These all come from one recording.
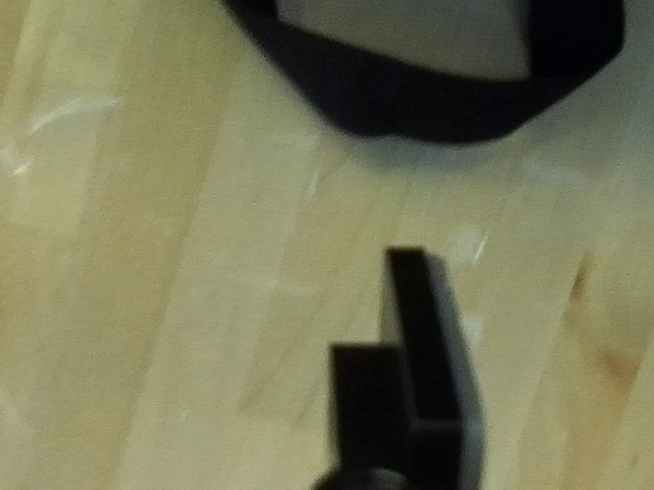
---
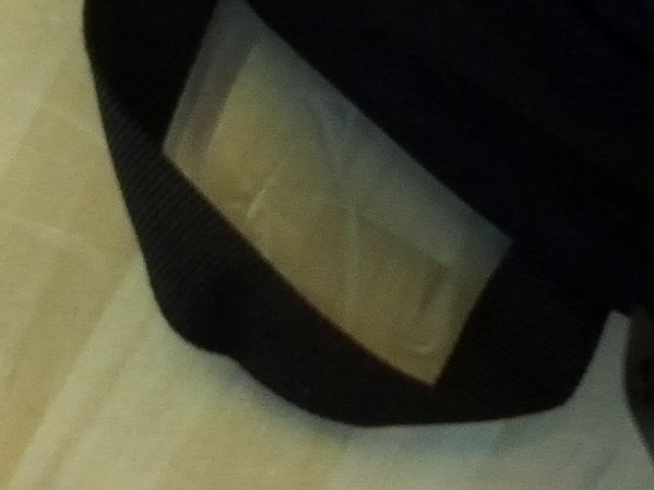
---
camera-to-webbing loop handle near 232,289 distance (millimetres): 213
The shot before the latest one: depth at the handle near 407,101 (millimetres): 310
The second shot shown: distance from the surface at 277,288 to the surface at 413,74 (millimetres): 47
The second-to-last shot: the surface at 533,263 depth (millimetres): 324
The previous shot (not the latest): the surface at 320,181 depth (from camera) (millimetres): 311
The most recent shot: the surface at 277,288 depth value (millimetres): 215
